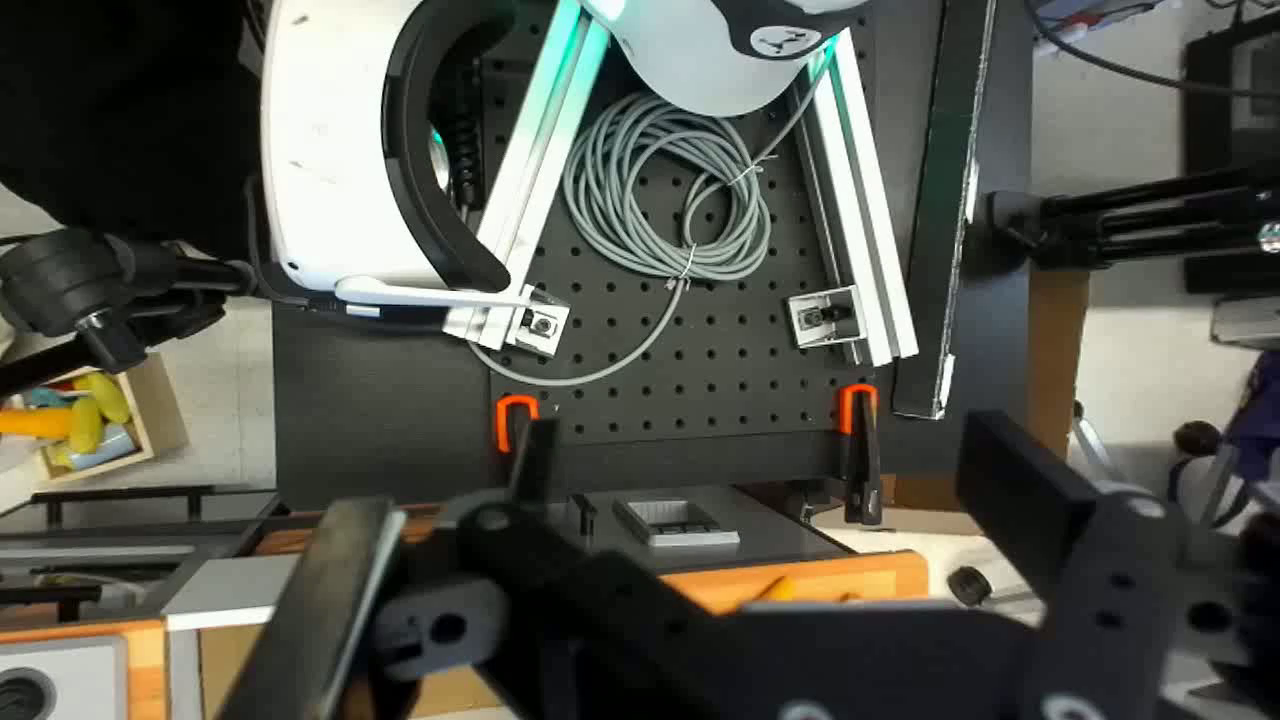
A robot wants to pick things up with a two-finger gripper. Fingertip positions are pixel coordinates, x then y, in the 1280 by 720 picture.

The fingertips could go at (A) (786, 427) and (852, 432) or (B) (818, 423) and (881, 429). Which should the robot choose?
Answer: B

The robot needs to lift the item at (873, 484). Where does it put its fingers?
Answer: [[820, 460], [882, 445]]

